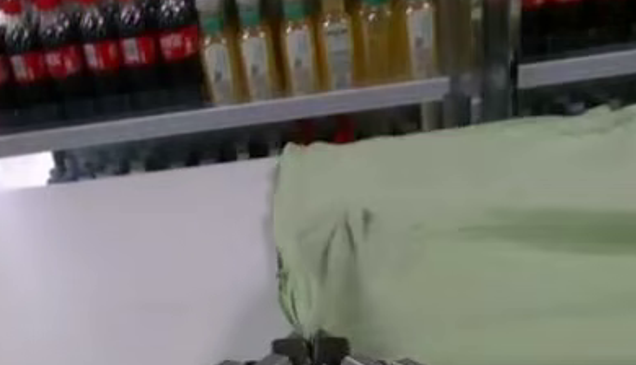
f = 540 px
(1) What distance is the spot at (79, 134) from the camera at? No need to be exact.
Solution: roughly 0.98 m
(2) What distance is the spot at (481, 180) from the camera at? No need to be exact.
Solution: roughly 0.38 m
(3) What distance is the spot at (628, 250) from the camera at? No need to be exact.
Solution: roughly 0.29 m
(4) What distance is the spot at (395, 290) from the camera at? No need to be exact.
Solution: roughly 0.28 m
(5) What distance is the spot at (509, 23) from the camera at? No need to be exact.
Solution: roughly 0.85 m
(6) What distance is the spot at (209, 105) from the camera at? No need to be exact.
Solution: roughly 1.00 m
